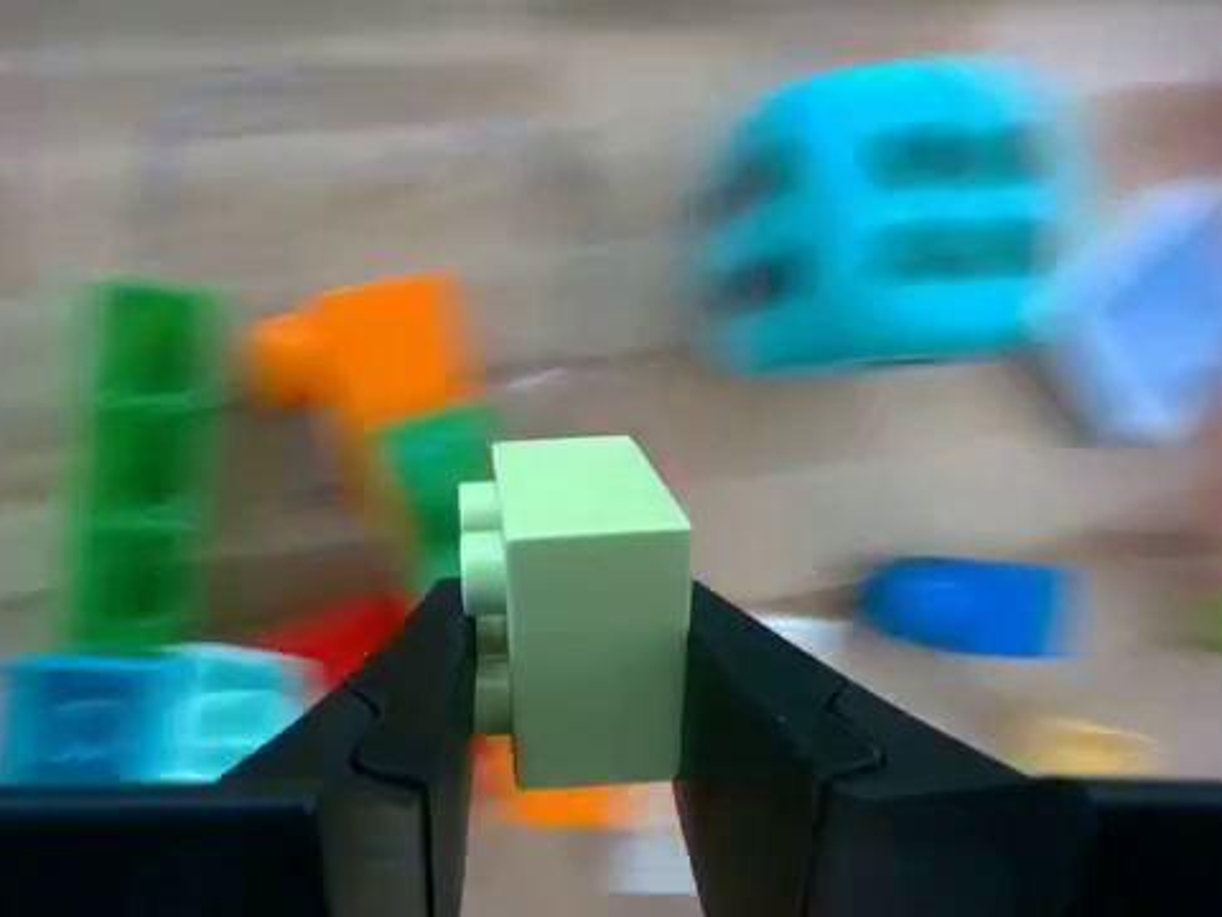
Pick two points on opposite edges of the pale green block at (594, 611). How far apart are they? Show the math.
True span ≈ 2.5 cm
Endpoints: (473, 618), (692, 607)
Apparent span = sqrt((692 - 473)^2 + (618 - 607)^2) = 219 px
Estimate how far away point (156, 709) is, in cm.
19.1
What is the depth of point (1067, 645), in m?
0.32
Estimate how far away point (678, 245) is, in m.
0.29
